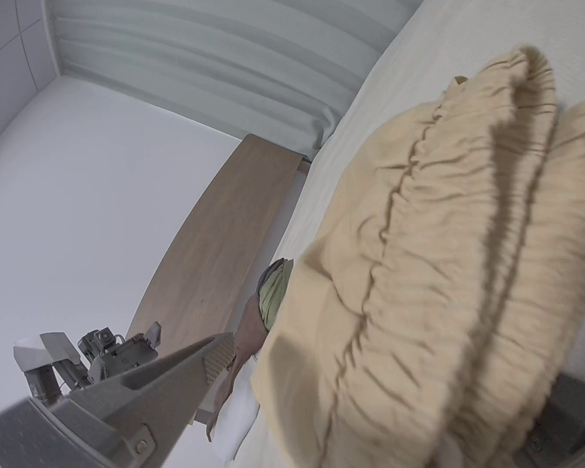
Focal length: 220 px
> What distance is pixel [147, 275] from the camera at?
0.99 meters.
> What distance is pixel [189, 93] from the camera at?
1.20 meters.
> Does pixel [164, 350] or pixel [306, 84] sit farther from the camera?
Pixel [306, 84].
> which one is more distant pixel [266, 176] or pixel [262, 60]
Pixel [266, 176].
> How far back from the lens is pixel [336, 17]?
0.66 meters.
